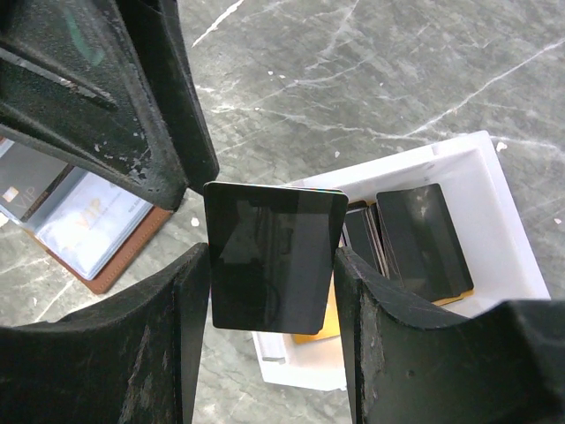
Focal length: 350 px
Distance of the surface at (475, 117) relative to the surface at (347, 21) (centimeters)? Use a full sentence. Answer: From the surface at (347, 21) to the surface at (475, 117) it is 14.2 cm.
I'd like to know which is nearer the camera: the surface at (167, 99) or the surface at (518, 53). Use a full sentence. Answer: Looking at the surface at (167, 99) and the surface at (518, 53), the camera sits closer to the surface at (167, 99).
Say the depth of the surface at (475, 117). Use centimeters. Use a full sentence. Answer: From where the picture was taken, the surface at (475, 117) is about 29.9 cm away.
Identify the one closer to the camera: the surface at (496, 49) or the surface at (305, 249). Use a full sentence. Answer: Measured from the camera, the closer of the surface at (496, 49) and the surface at (305, 249) is the surface at (305, 249).
